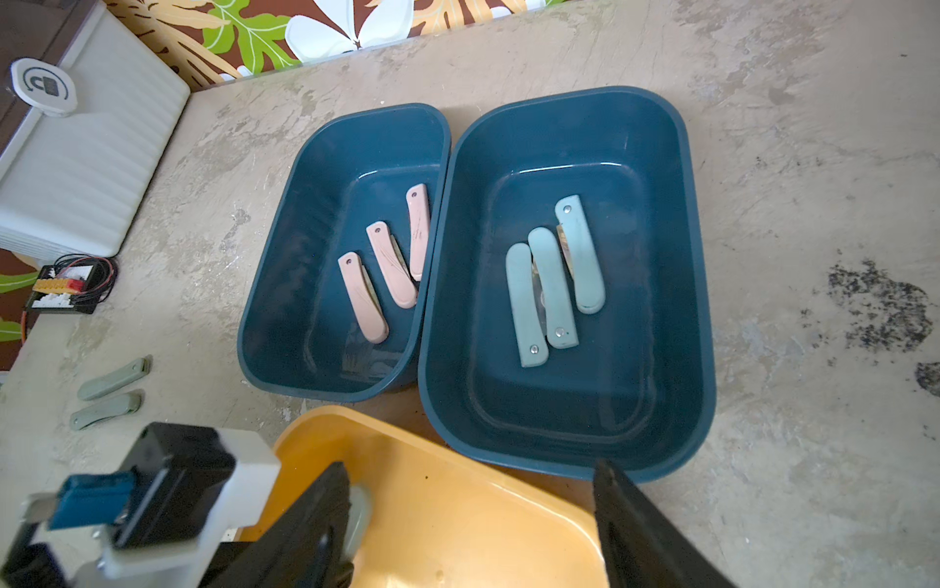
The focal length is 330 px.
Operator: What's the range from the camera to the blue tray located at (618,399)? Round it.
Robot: 23 cm.
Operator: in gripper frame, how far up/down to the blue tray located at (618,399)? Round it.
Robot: Down 8 cm.
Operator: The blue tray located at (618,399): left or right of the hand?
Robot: Right.
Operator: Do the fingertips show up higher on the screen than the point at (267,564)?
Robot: Yes.
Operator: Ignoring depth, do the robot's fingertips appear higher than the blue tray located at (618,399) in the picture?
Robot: No.
